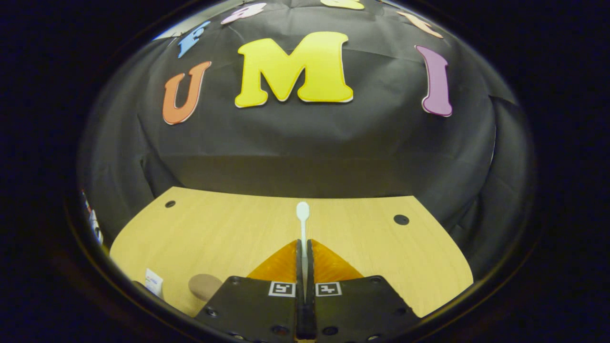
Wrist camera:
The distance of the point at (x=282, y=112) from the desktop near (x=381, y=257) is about 48.6 cm.
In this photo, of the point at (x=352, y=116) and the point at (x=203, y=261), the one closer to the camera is the point at (x=203, y=261).
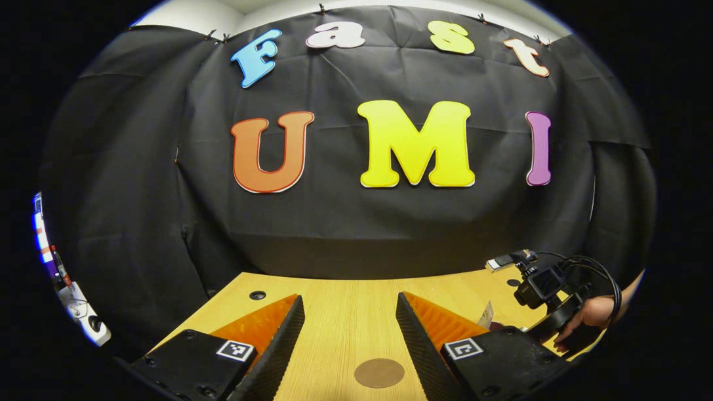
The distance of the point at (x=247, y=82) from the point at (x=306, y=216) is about 58.7 cm.
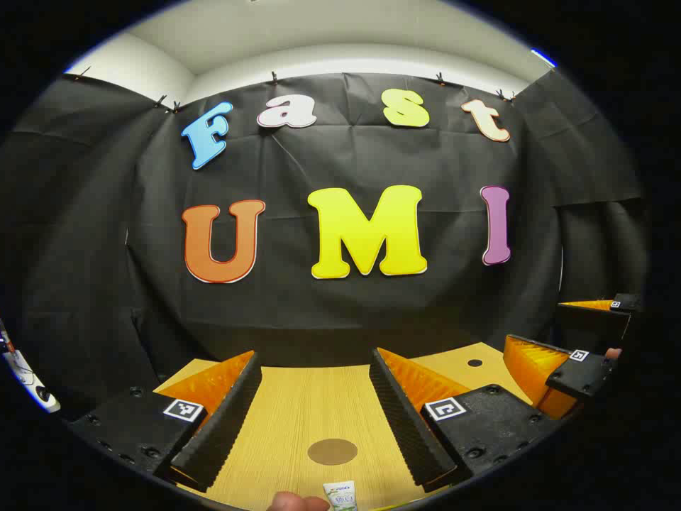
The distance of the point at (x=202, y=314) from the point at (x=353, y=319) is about 48.2 cm.
